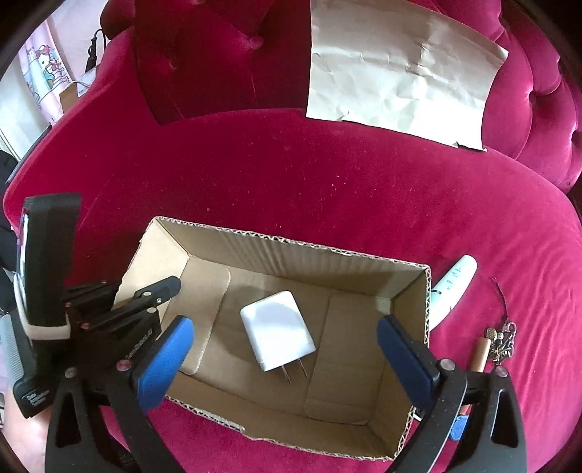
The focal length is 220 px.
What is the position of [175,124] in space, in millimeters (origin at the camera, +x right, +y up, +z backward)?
(-236, 266, -373)

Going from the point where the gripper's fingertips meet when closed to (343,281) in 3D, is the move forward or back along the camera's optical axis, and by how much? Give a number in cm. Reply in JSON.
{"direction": "forward", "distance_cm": 3.5}

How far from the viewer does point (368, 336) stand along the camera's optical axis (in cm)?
16.3

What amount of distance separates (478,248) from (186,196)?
1.164ft

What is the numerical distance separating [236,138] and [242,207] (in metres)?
0.14

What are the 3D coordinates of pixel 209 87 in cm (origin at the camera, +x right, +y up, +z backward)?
(-15.5, 32.4, -33.5)

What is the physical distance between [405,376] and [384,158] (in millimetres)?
252

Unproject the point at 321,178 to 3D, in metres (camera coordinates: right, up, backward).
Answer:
(0.038, 0.083, -0.242)

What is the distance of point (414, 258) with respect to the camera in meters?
0.19

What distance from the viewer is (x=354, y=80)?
258 millimetres

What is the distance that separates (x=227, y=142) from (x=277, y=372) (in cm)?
30.9

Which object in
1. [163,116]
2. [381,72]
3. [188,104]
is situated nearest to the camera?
[381,72]

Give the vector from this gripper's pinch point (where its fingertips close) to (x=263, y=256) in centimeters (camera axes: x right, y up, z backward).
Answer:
(-1.9, 3.3, -3.4)

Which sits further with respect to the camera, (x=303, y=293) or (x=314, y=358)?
(x=303, y=293)

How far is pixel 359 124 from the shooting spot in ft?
0.92

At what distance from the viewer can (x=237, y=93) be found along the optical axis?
342 mm

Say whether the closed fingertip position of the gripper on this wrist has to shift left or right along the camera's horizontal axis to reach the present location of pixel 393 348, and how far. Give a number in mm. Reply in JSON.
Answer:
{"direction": "right", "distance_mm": 47}

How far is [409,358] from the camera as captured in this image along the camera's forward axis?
7.2 cm

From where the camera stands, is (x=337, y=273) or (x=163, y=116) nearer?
(x=337, y=273)

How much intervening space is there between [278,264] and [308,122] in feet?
0.80

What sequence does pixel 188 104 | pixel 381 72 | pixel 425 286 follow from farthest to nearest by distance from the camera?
pixel 188 104
pixel 381 72
pixel 425 286

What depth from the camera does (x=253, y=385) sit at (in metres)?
0.16

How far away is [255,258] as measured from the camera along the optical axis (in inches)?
6.74

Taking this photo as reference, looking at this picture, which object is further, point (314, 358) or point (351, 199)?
point (351, 199)

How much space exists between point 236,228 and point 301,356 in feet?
0.47

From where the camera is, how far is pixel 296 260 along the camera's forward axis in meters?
0.15

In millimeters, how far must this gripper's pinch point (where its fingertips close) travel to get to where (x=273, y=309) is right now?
31
